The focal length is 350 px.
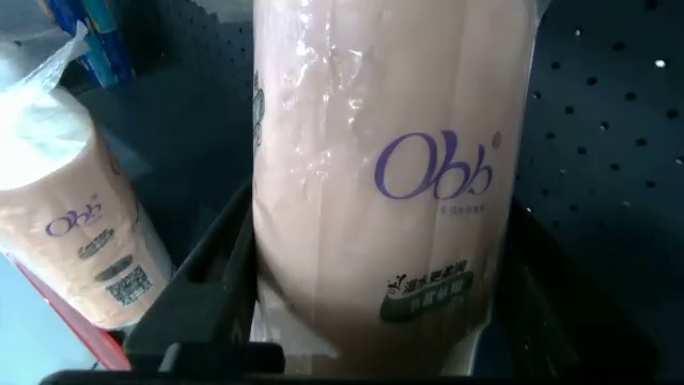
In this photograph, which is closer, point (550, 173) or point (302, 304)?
point (302, 304)

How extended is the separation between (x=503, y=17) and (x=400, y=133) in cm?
3.2

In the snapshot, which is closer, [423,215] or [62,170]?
[423,215]

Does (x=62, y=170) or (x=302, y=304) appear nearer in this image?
(x=302, y=304)

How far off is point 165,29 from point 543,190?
0.534 m

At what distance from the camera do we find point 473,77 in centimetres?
7.2

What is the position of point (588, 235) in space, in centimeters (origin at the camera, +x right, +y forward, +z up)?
(22.5, 31.3, -4.1)

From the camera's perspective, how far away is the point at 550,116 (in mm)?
280

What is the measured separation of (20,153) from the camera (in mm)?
167

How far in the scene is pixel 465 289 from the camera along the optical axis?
0.282ft

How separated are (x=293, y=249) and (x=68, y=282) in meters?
0.222

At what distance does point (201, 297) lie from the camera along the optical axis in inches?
3.02

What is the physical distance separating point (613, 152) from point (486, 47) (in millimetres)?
266

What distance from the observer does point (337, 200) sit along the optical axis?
0.247ft

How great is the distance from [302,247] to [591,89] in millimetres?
273

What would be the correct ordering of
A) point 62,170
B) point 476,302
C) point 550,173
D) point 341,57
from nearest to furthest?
point 341,57 → point 476,302 → point 62,170 → point 550,173

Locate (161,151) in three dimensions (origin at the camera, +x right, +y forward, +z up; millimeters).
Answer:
(-223, 445, 49)

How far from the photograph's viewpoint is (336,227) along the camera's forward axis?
77mm

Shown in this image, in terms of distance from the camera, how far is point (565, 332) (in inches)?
2.73

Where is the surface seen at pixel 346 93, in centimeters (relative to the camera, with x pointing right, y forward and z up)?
(0.2, 7.0, 1.9)

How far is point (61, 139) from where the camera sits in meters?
0.181

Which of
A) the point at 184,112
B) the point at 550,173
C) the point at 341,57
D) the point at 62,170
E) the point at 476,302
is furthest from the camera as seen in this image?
the point at 184,112

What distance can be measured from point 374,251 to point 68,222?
0.199 meters
